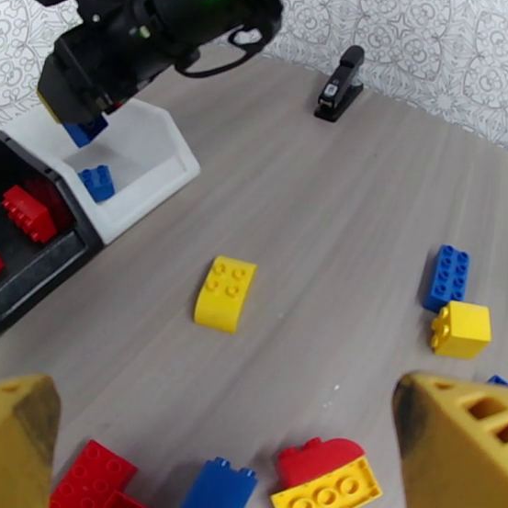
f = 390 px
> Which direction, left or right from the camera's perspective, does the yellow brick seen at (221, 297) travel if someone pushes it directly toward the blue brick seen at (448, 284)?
right
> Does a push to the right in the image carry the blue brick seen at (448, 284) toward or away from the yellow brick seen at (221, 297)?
away from
